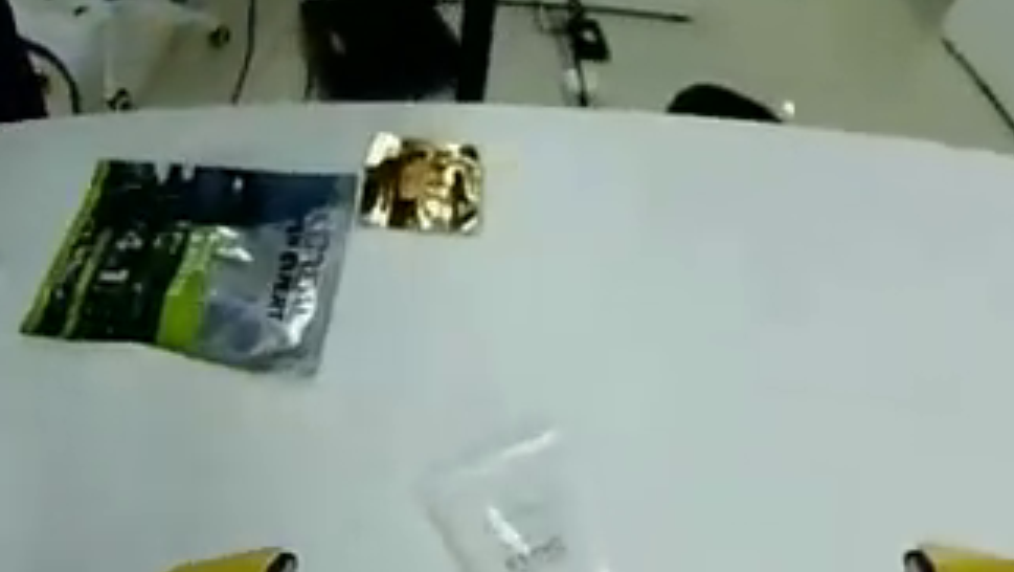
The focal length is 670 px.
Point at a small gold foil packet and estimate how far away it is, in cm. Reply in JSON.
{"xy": [422, 187], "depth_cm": 33.3}
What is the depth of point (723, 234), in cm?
36.1
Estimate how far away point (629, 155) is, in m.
0.384
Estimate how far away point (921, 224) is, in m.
0.413
